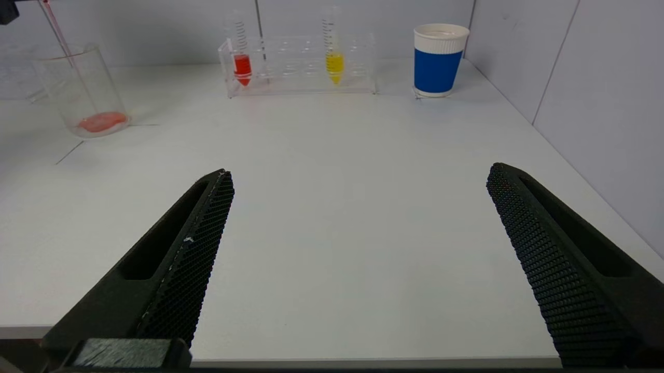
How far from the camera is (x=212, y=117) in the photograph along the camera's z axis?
49.2 cm

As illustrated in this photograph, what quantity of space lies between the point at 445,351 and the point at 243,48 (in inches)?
19.52

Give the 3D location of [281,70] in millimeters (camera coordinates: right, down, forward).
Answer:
(-93, -214, 599)

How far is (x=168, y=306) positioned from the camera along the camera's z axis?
0.07m

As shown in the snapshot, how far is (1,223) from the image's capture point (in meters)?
0.33

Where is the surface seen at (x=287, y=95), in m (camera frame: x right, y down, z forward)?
(-0.076, -0.155, 0.545)

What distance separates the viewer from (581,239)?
8.9 cm

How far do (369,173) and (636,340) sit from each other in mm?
313

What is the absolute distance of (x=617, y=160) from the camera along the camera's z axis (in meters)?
0.31

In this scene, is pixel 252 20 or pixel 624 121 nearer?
pixel 624 121

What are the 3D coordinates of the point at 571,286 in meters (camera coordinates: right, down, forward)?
(0.057, 0.023, 0.081)

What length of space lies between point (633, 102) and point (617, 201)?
0.295 feet

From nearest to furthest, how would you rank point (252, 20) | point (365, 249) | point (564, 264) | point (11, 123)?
point (564, 264)
point (365, 249)
point (11, 123)
point (252, 20)

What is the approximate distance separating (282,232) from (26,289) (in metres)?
0.20

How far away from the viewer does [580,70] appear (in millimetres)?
357

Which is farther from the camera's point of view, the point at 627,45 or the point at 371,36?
the point at 371,36

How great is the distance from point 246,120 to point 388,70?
0.29m

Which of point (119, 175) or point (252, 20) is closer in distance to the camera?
point (119, 175)

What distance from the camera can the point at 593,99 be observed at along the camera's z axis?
34.0 cm

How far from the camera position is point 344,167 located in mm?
383

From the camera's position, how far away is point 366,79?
55.5 cm

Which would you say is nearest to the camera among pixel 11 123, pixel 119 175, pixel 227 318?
pixel 227 318

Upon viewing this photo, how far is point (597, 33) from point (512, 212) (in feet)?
1.13
